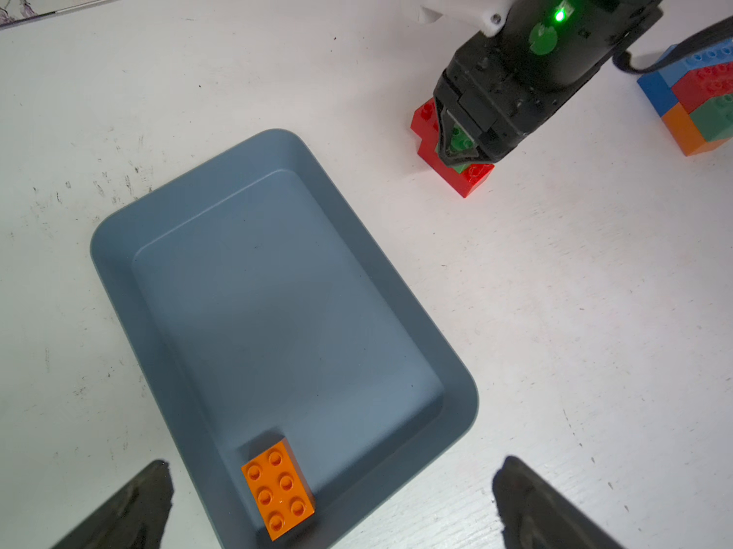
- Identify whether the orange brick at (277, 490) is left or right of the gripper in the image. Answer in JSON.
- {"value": "left"}
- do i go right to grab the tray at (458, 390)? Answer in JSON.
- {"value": true}
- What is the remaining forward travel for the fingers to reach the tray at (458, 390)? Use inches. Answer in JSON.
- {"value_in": 4.9}
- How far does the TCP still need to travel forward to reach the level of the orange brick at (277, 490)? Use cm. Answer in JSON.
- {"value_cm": 7.7}
